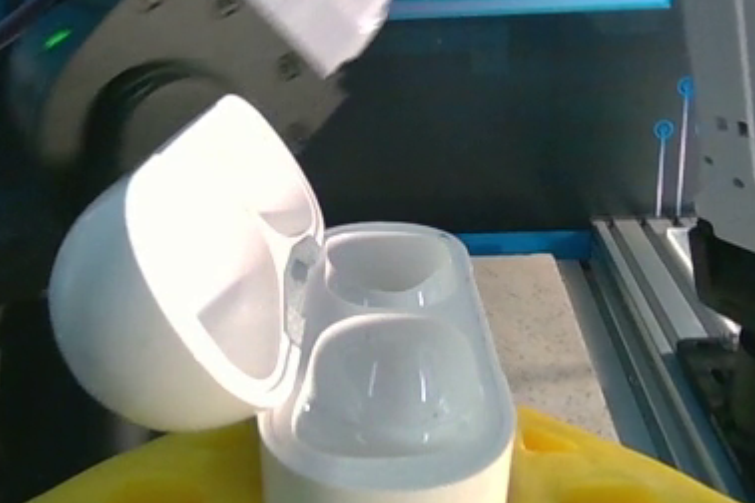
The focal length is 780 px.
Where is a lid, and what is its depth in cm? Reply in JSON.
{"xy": [184, 292], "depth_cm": 6.2}
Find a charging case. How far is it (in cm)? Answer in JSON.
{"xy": [384, 390], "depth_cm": 6.6}
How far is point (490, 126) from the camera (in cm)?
70.1
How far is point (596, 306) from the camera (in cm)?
61.6
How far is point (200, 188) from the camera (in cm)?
7.5
